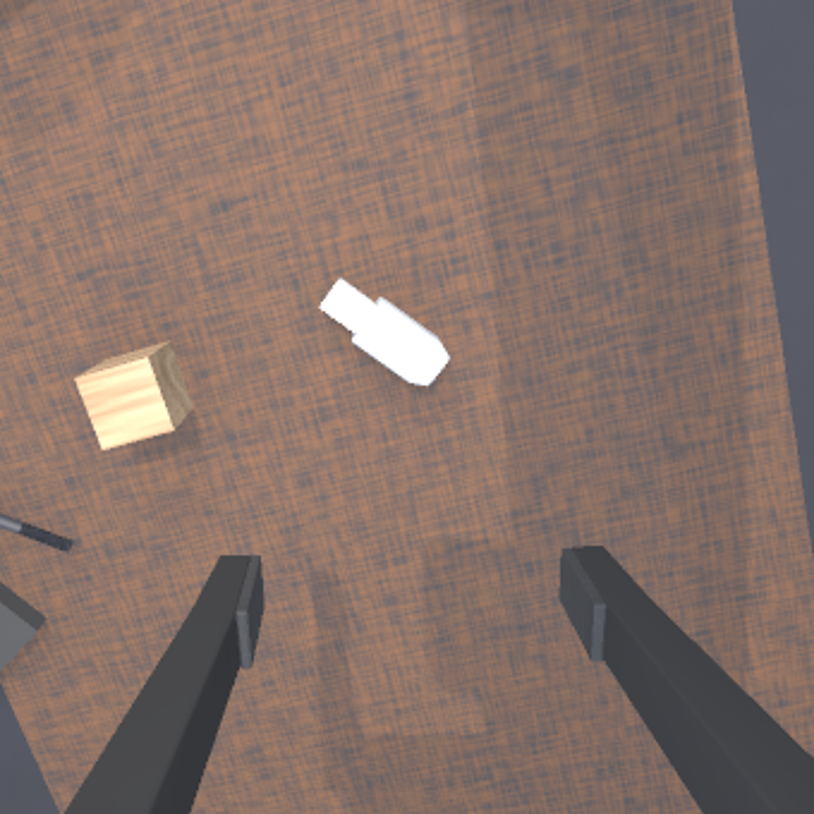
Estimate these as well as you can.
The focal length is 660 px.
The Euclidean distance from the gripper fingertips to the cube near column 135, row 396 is 111 millimetres.
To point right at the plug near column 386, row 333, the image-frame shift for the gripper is up.
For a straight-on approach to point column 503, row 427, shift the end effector 42 millimetres to the right and 1 millimetre up.
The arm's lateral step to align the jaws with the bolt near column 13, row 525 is 139 millimetres to the left.
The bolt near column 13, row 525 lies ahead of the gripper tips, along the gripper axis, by 88 millimetres.
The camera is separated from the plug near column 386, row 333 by 217 millimetres.
